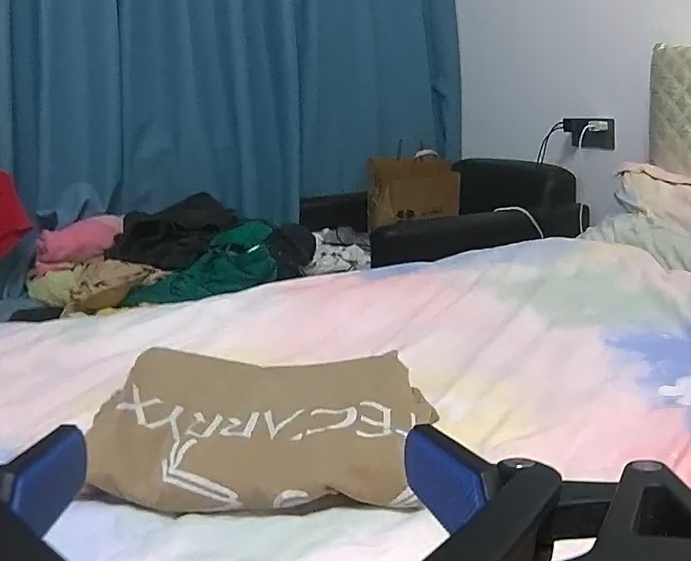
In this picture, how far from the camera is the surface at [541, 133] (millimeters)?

Depth: 1725 mm.

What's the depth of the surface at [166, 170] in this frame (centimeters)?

Looks like 172.9 cm.

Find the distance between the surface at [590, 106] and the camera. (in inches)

Roughly 59.7 in from the viewpoint.

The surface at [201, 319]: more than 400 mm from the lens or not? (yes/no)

yes

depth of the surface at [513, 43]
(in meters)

Close to 1.751 m.

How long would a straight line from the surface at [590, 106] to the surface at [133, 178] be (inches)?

About 53.6 in, straight-line.

